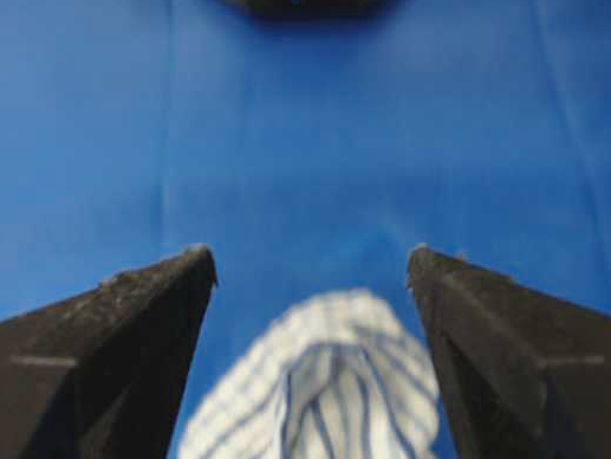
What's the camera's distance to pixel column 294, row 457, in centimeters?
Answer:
Close to 38.2 cm.
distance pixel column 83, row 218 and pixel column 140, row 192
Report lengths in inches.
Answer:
Estimated: 1.6 in.
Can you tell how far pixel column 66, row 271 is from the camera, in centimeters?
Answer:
Depth: 46.9 cm.
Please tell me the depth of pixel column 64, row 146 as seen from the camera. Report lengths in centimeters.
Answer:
Close to 53.0 cm.
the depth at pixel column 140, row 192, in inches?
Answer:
I'd estimate 19.8 in.
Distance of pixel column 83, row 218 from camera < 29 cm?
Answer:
No
